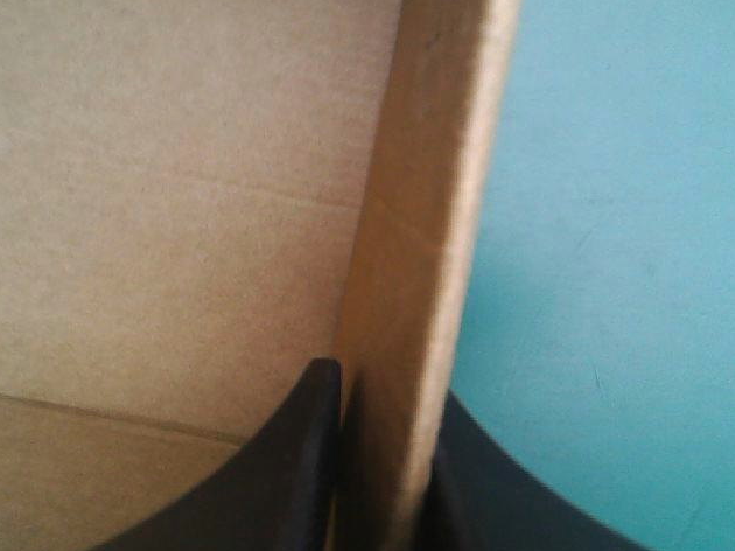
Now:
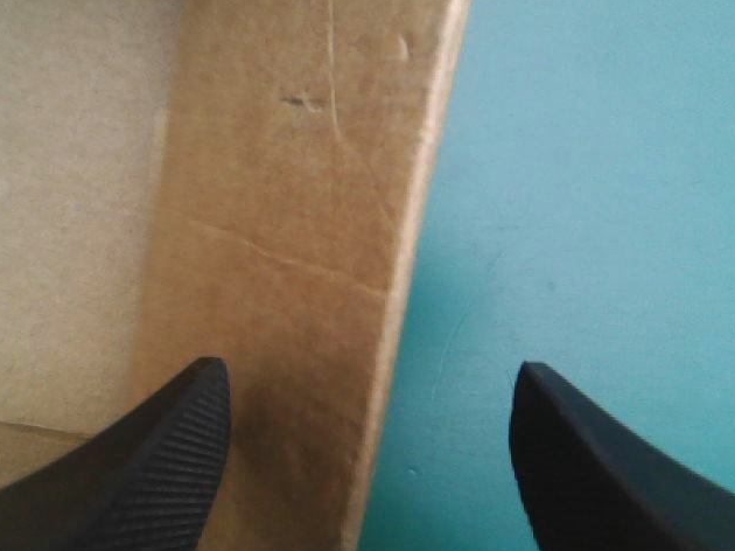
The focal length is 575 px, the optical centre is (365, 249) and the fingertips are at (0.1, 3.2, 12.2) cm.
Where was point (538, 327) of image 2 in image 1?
[632, 317]
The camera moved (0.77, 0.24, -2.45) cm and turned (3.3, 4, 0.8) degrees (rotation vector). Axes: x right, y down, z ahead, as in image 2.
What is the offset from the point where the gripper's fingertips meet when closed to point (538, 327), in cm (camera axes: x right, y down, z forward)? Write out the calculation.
Same point in image 1: (632, 317)
Lens distortion: small
Corrected for the turn = (632, 317) rotated by (-3.3, -4, -0.8) degrees = (588, 345)
Disparity in x = 588 - 538 = 50 px
Pixels from centre = 588 - 365 = 223 px
Depth = (focal length * move right - pixels from centre * move ahead) / disparity = (575 * 0.77 - 223 * (-2.45)) / 50 = (442.75 - (-546.35)) / 50 = 989.1 / 50 = 19.8 cm
Right of the camera = (x - centre x) * depth / focal length = (538 - 365) * 19.8 / 575 = 6.0 cm
Down from the camera = (y - centre y) * depth / focal length = (327 - 249) * 19.8 / 575 = 2.7 cm
From the fingertips = (right, down, depth) - fingertips = (6.0, 2.7, 19.8) - (0.1, 3.2, 12.2) = (5.9, -0.5, 7.6) cm
Between the fingers? no
